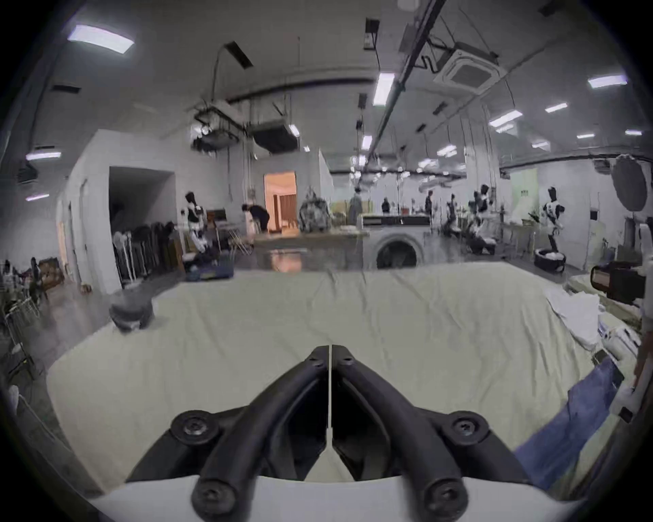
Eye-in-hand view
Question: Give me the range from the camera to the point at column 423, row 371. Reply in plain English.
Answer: From the viewpoint of this photo, the point at column 423, row 371 is 0.32 m away.

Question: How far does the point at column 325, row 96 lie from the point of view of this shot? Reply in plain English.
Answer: The distance between the lens and the point at column 325, row 96 is 5.09 m.

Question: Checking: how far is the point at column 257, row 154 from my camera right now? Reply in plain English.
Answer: Looking through the camera, the point at column 257, row 154 is about 5.99 m away.

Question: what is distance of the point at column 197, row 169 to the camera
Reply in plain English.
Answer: The z-distance from the camera to the point at column 197, row 169 is 4.31 m.

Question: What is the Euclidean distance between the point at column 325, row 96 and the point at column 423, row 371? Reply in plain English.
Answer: The real-world distance between the point at column 325, row 96 and the point at column 423, row 371 is approximately 7.61 m.

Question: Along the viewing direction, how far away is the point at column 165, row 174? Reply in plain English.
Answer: The range from the camera to the point at column 165, row 174 is 3.37 m.

